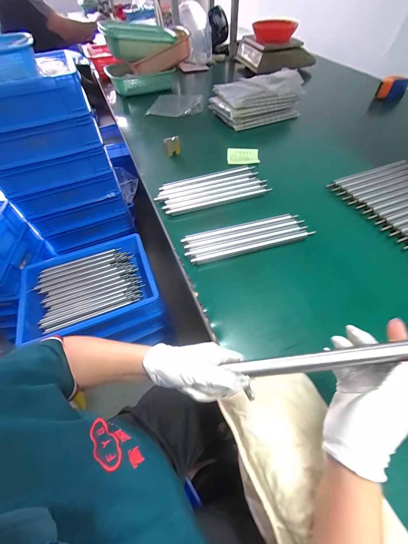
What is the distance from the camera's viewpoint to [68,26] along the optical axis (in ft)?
4.47

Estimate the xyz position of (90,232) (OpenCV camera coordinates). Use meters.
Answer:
(-0.526, -0.182, 1.057)

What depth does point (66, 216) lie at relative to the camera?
37.40 inches

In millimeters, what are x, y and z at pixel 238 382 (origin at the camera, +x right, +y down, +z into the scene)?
(37, 118, 245)

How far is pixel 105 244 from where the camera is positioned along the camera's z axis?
2.676ft

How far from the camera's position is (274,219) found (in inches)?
20.46

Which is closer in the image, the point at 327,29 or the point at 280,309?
the point at 280,309

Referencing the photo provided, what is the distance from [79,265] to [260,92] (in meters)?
0.85

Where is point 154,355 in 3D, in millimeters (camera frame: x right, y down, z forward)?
(-64, 109, 300)

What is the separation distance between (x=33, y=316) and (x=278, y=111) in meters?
1.06

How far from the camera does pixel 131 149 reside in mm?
787

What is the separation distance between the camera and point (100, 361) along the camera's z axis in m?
0.32

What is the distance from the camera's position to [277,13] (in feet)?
3.75

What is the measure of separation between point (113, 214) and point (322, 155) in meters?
0.91

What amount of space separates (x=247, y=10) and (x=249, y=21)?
53 mm

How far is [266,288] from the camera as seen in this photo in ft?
1.82

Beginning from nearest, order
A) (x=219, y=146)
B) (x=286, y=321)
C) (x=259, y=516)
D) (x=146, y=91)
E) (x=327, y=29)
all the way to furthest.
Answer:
(x=259, y=516)
(x=286, y=321)
(x=219, y=146)
(x=146, y=91)
(x=327, y=29)

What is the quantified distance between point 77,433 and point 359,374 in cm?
29.7

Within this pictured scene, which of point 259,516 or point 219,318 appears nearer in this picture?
point 259,516

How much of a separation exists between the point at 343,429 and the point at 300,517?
0.12m

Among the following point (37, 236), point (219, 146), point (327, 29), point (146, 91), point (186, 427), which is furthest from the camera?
point (327, 29)

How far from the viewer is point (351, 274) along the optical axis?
0.50 meters

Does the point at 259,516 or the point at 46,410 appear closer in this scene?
the point at 46,410
